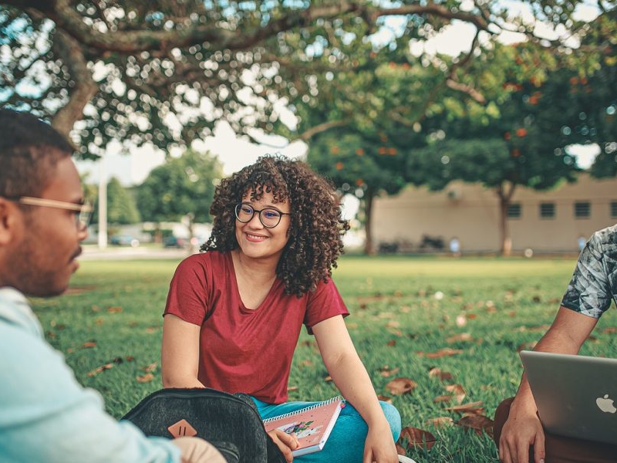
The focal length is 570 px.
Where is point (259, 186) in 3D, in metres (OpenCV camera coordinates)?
(-0.23, -0.21, 2.66)

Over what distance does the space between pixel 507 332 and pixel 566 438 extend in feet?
12.9

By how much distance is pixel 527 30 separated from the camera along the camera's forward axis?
704 centimetres

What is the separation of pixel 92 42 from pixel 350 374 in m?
4.94

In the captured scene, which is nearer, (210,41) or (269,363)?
(269,363)

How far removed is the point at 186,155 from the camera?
50.3 meters

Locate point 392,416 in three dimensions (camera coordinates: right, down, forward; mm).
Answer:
(365, 808, 2520)

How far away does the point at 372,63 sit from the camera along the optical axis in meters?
10.3

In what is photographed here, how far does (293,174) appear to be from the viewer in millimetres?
2730

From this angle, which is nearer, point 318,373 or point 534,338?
point 318,373

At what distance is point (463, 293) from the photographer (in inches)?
404

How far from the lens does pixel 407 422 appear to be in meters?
3.33

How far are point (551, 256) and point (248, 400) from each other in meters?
27.2

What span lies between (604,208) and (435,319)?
31.3 m

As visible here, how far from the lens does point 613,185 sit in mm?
33678

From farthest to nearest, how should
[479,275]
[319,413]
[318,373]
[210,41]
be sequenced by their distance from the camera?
[479,275], [210,41], [318,373], [319,413]

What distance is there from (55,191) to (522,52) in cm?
804

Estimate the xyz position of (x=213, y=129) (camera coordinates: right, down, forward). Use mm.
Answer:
(-1864, -1998, 11199)

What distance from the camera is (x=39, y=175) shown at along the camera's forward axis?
1310 millimetres

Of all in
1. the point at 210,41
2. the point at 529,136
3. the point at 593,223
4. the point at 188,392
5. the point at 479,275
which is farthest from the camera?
the point at 593,223

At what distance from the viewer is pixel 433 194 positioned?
3739 centimetres

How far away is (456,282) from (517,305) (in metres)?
4.33

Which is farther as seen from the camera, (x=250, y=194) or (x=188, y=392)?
(x=250, y=194)
